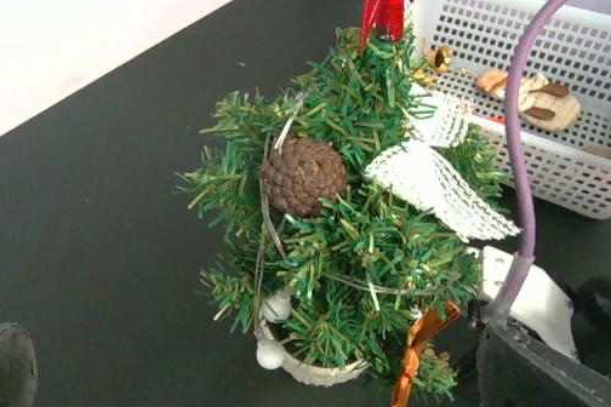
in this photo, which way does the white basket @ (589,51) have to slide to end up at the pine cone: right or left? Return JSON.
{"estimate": "left"}

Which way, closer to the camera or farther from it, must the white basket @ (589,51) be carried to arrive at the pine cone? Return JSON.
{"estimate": "closer"}

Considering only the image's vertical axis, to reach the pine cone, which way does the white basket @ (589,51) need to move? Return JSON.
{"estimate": "down"}

